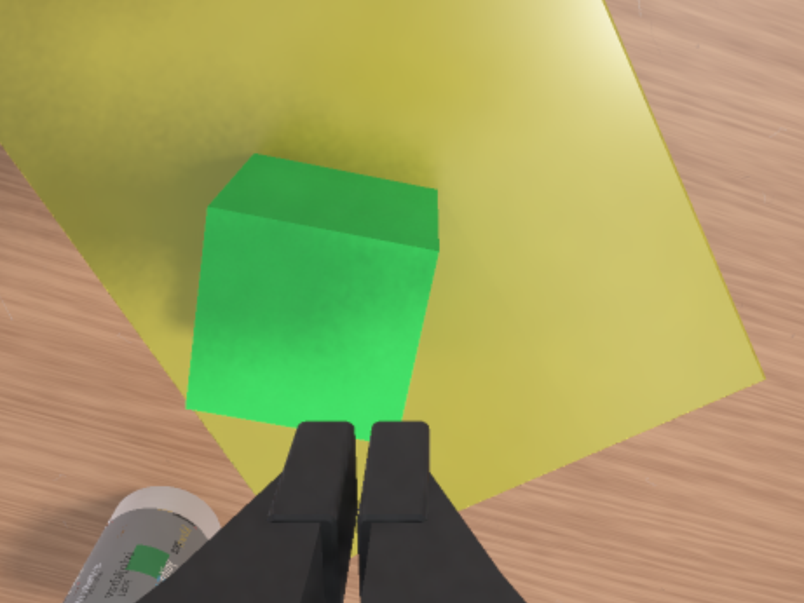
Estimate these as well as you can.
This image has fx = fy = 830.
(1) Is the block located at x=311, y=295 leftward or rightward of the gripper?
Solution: Left.
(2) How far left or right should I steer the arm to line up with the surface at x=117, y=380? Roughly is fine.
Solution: Left 0.12 m.
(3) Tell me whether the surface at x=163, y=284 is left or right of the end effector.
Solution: Left.
